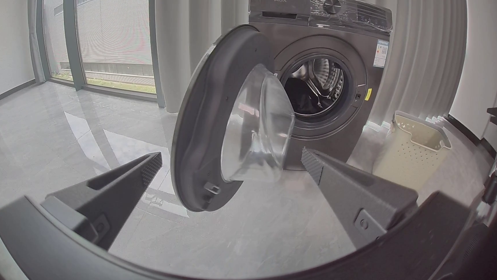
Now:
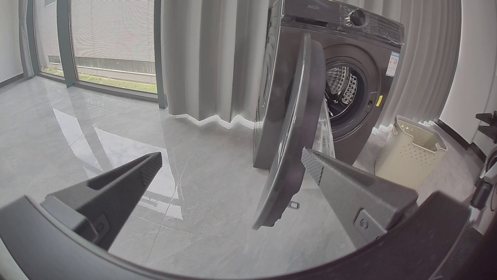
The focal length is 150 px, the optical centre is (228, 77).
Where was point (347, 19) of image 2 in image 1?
[320, 8]
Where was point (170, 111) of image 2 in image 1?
[168, 110]
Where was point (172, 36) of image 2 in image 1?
[165, 39]
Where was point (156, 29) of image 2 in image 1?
[152, 34]
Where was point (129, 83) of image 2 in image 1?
[133, 84]
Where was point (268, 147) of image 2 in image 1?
hidden
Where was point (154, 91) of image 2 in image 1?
[155, 92]
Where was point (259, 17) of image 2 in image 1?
[244, 16]
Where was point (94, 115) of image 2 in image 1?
[99, 114]
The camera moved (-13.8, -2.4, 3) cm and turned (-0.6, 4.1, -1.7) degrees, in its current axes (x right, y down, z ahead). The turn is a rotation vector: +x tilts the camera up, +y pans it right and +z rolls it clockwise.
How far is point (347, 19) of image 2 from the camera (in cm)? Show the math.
Same point in image 1: (320, 8)
Lens distortion: too large to triangulate
Depth by eye ≈ 42.8 cm
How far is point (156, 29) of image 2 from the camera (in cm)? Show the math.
Same point in image 1: (152, 34)
Lens distortion: too large to triangulate
Depth by eye ≈ 99.4 cm
